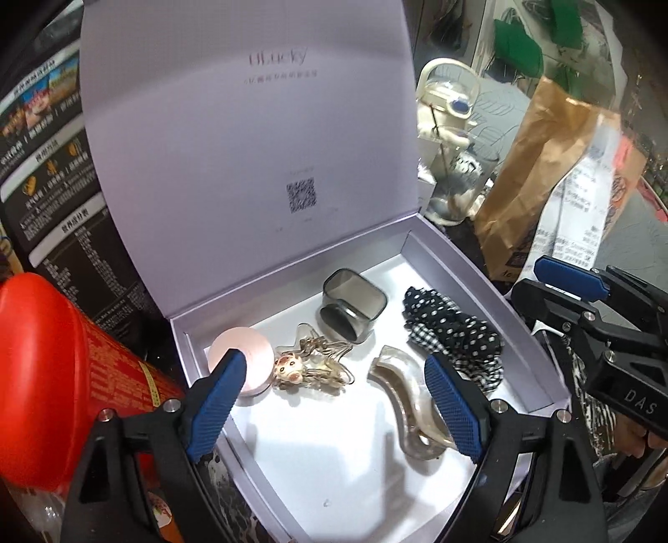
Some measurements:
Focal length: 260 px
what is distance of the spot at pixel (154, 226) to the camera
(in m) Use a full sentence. The spot at pixel (154, 226) sits 0.112 m from the camera.
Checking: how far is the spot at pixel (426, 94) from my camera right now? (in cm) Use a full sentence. From the viewpoint of this photo, the spot at pixel (426, 94) is 26.7 cm away.
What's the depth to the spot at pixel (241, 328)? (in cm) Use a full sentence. Seen from the camera, the spot at pixel (241, 328) lies at a depth of 17.8 cm.
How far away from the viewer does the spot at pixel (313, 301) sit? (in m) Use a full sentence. Measured from the camera, the spot at pixel (313, 301) is 0.219 m away.
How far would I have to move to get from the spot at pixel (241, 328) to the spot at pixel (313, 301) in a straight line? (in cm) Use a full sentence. Taking depth into account, the spot at pixel (241, 328) and the spot at pixel (313, 301) are 6.7 cm apart.
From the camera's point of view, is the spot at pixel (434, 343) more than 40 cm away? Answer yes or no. no
